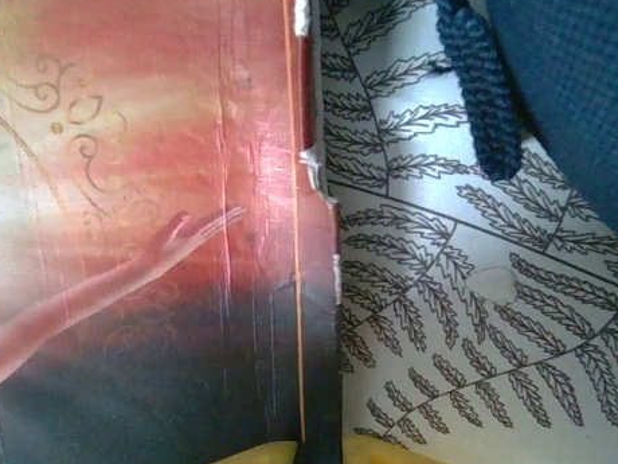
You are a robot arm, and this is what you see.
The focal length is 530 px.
[INFO] point 360,66 depth: 80 mm
[INFO] point 301,15 depth value: 75 mm
[INFO] point 112,312 behind the blue strap at 468,86 (depth): 23 mm
[INFO] nearer the camera, point 548,166 or point 34,153: point 548,166
[INFO] point 253,20 distance from viewpoint: 78 mm
